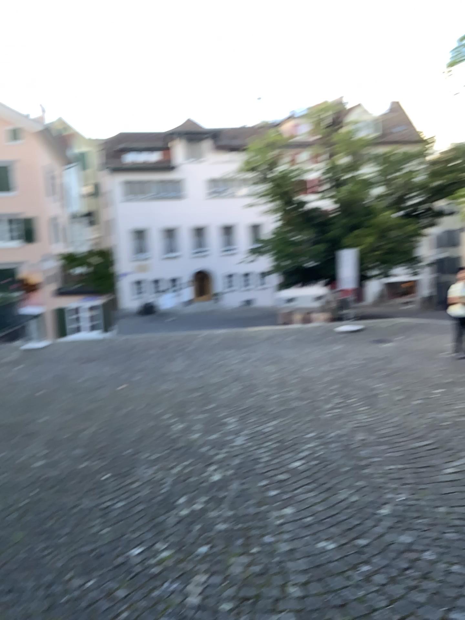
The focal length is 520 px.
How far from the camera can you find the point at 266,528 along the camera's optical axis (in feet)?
9.20

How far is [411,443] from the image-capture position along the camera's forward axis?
13.5 feet

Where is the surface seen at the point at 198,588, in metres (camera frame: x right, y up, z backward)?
(-0.14, -1.25, -2.27)

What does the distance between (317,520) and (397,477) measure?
852 millimetres

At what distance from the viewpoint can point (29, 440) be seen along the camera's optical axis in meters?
4.90

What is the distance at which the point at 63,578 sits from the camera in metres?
2.45

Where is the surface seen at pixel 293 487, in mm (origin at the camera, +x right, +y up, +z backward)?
(400, -1192, -3367)

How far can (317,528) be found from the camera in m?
2.77

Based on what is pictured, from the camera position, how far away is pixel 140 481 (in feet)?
12.0

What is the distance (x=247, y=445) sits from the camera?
4.35m

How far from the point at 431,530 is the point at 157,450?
235cm

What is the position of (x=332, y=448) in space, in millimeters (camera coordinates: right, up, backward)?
(799, -1153, -4129)

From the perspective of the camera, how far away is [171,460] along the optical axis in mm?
4078

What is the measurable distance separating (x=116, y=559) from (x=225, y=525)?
0.61 metres

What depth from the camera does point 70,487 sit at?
3652 millimetres
